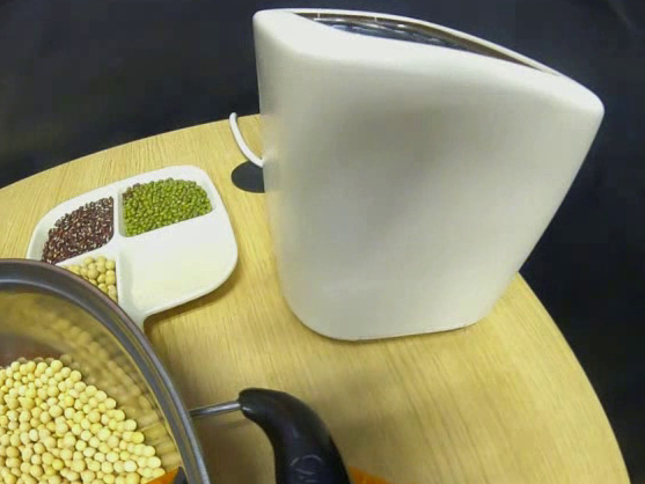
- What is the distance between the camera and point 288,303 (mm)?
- It's roughly 192 millimeters from the lens.
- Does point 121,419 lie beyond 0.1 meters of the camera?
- Yes
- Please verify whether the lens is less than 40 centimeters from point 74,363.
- Yes
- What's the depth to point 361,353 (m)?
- Approximately 0.187 meters.
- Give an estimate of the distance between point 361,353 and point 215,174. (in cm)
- Roughly 23.0 centimeters in a straight line.
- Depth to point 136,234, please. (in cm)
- About 24.4 centimeters from the camera.
